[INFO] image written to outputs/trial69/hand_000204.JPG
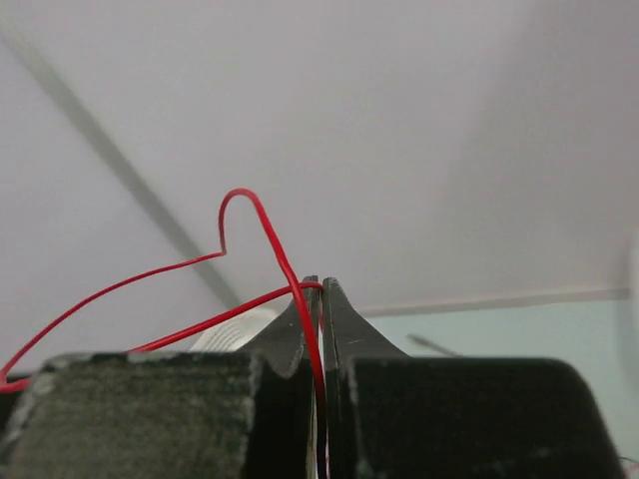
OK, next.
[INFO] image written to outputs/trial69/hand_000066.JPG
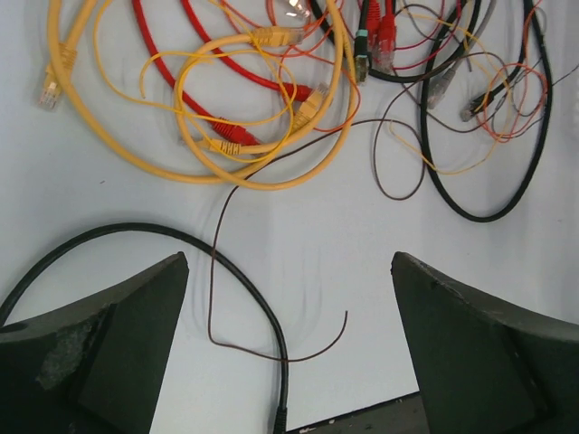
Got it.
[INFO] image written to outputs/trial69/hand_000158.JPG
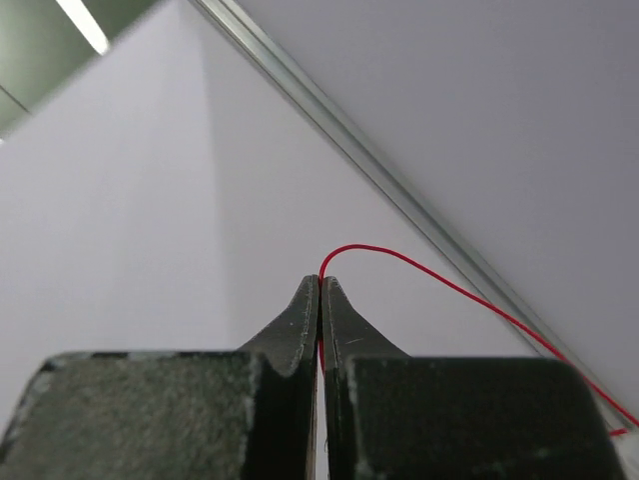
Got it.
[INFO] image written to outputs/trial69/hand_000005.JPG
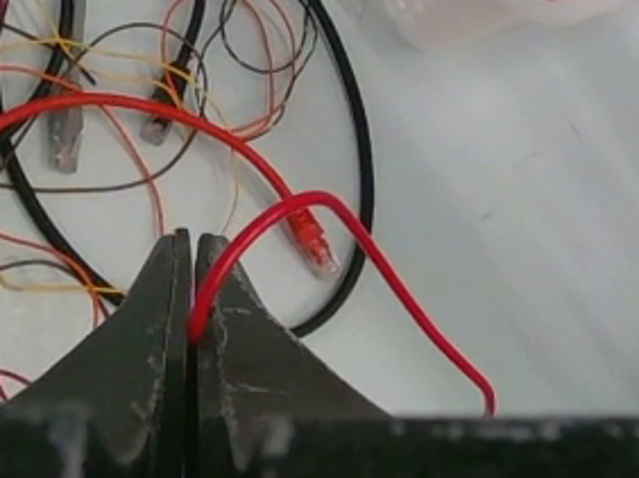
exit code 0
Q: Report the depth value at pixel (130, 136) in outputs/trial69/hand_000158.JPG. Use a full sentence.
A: The camera is separated from pixel (130, 136) in outputs/trial69/hand_000158.JPG by 46.0 cm.
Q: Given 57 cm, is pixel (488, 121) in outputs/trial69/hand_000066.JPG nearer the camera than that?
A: yep
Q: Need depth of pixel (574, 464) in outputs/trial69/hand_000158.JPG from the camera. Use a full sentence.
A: The range from the camera to pixel (574, 464) in outputs/trial69/hand_000158.JPG is 2.8 cm.
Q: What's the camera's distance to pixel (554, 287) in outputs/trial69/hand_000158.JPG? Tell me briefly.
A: Pixel (554, 287) in outputs/trial69/hand_000158.JPG sits 42.7 cm from the camera.
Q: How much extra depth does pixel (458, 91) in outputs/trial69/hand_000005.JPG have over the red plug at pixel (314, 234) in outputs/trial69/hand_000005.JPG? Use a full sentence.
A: The camera's distance to pixel (458, 91) in outputs/trial69/hand_000005.JPG is greater than its distance to the red plug at pixel (314, 234) in outputs/trial69/hand_000005.JPG by 9.5 cm.
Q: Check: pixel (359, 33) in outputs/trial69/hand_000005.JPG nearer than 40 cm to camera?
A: nope
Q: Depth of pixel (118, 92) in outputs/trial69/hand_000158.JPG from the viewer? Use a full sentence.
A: The range from the camera to pixel (118, 92) in outputs/trial69/hand_000158.JPG is 46.0 cm.
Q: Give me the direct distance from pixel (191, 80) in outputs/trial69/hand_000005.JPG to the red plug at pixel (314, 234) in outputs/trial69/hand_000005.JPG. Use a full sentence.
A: A string stretched from pixel (191, 80) in outputs/trial69/hand_000005.JPG to the red plug at pixel (314, 234) in outputs/trial69/hand_000005.JPG would measure 9.7 cm.
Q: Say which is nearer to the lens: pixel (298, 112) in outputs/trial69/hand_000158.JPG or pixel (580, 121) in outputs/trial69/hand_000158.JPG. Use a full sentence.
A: Of pixel (298, 112) in outputs/trial69/hand_000158.JPG and pixel (580, 121) in outputs/trial69/hand_000158.JPG, the camera is closer to pixel (580, 121) in outputs/trial69/hand_000158.JPG.
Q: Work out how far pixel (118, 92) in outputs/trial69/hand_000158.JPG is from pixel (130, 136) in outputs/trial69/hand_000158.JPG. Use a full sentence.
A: The direct distance between pixel (118, 92) in outputs/trial69/hand_000158.JPG and pixel (130, 136) in outputs/trial69/hand_000158.JPG works out to 5.5 cm.
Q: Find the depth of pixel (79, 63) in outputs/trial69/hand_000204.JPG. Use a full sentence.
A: The camera's distance to pixel (79, 63) in outputs/trial69/hand_000204.JPG comes out to 75.4 cm.
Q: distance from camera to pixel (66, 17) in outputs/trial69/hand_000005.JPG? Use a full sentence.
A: The distance from the camera to pixel (66, 17) in outputs/trial69/hand_000005.JPG is 40.6 cm.
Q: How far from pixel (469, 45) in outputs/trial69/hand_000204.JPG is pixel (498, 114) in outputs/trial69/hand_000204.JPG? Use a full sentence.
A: A string stretched from pixel (498, 114) in outputs/trial69/hand_000204.JPG to pixel (469, 45) in outputs/trial69/hand_000204.JPG would measure 10.0 cm.
